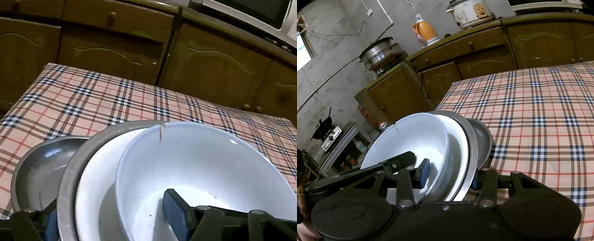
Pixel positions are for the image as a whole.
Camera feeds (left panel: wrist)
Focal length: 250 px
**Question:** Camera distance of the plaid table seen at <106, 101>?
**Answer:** about 60.2 centimetres

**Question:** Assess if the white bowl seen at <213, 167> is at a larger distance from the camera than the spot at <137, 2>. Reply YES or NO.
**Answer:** NO

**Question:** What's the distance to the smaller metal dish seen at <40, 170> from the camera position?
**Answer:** about 34.6 centimetres

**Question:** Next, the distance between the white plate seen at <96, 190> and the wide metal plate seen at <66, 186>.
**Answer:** about 1.5 centimetres

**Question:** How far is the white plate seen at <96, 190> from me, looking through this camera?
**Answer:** about 12.0 centimetres

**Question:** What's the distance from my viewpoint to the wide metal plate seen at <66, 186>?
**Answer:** about 11.5 centimetres

